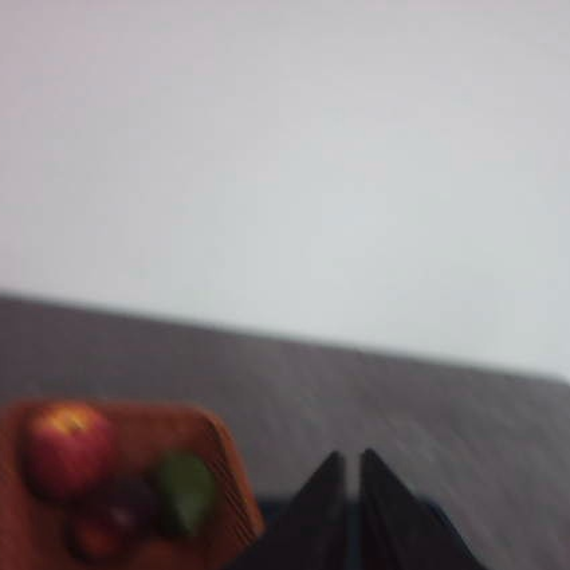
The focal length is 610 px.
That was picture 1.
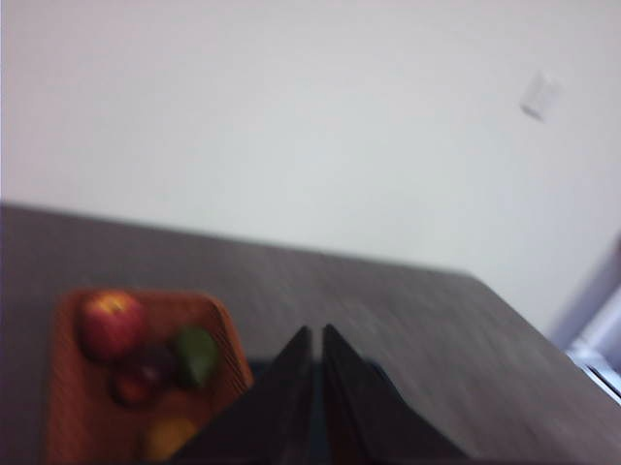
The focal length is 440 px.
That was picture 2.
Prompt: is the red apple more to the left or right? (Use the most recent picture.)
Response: left

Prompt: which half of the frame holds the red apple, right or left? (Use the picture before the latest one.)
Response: left

